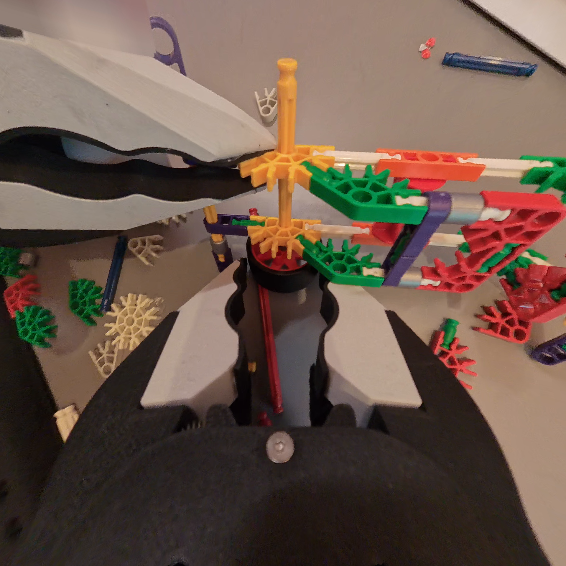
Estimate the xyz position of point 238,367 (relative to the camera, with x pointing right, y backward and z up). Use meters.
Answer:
(-0.013, -0.070, -0.025)

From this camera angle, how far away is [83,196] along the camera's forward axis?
0.083m

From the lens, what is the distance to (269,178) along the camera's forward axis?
8.5cm

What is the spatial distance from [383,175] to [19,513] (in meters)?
0.256

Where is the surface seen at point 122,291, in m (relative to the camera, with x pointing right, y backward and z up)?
(-0.115, -0.171, -0.006)

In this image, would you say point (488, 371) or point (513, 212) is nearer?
point (513, 212)

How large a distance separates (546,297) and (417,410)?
8.5cm

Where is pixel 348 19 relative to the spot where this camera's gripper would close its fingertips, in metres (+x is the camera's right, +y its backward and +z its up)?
(0.049, -0.028, 0.185)

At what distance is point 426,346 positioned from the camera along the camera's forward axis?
77 millimetres

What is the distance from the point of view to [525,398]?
128 millimetres

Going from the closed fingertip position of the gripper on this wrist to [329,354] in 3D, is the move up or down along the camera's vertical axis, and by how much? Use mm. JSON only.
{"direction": "down", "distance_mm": 37}

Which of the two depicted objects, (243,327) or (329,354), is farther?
(243,327)

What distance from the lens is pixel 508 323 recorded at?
133 millimetres

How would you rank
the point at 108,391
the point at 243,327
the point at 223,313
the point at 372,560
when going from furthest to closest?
the point at 243,327
the point at 223,313
the point at 108,391
the point at 372,560

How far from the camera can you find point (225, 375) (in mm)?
68

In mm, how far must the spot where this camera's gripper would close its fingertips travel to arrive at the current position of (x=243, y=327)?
52

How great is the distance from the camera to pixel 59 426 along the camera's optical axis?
155 mm

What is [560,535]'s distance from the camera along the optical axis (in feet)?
0.384

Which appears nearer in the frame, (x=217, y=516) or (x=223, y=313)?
(x=217, y=516)

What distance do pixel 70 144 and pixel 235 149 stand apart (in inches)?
2.34

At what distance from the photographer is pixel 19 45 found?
0.048m

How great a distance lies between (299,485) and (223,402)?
3.3 centimetres

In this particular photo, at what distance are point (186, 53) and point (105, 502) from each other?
28.0cm

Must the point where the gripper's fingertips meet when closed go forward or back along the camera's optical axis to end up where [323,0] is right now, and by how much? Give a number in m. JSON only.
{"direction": "forward", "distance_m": 0.034}

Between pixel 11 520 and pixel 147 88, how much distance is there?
233 mm

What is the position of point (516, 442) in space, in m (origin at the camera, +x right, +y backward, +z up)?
(0.124, -0.126, -0.084)

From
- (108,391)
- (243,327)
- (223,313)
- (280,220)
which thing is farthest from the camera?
(243,327)
